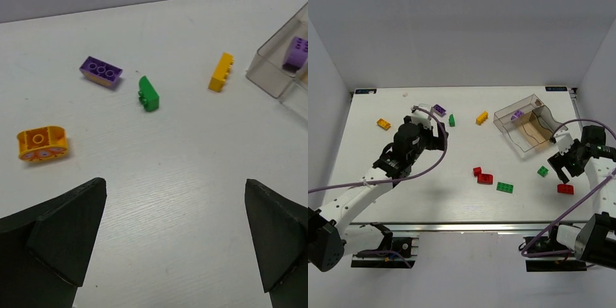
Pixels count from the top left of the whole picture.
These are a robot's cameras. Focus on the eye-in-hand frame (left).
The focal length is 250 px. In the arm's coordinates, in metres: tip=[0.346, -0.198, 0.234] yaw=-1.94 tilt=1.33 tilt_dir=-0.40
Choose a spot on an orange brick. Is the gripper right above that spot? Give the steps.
Orange brick: pixel (42, 143)
Spot straight below the gripper: (157, 237)
Error right in the picture ≈ -0.165 m
Error up in the picture ≈ 0.112 m
Picture right, in the arm's axes = (cos(yaw), sin(yaw)) = (cos(-1.94), sin(-1.94)) = (-0.361, -0.933)
Picture up, in the arm's axes = (-sin(yaw), cos(yaw)) = (0.933, -0.361)
Move = error right × picture right + error up × picture up = -0.165 × (-0.361, -0.933) + 0.112 × (0.933, -0.361) = (0.164, 0.114) m
Goal = tip + move = (0.346, -0.198) + (0.164, 0.114) = (0.510, -0.084) m
Distance to move = √(0.164² + 0.114²) = 0.200 m
Lined up (within 0.02 m)? 0.200 ≥ 0.02, so no
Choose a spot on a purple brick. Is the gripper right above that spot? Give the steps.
Purple brick: pixel (101, 71)
Spot straight below the gripper: (157, 237)
Error right in the picture ≈ -0.109 m
Error up in the picture ≈ 0.263 m
Picture right, in the arm's axes = (cos(yaw), sin(yaw)) = (cos(-1.94), sin(-1.94)) = (-0.361, -0.933)
Picture up, in the arm's axes = (-sin(yaw), cos(yaw)) = (0.933, -0.361)
Move = error right × picture right + error up × picture up = -0.109 × (-0.361, -0.933) + 0.263 × (0.933, -0.361) = (0.285, 0.007) m
Goal = tip + move = (0.346, -0.198) + (0.285, 0.007) = (0.631, -0.191) m
Distance to move = √(0.285² + 0.007²) = 0.285 m
Lined up (within 0.02 m)? 0.285 ≥ 0.02, so no
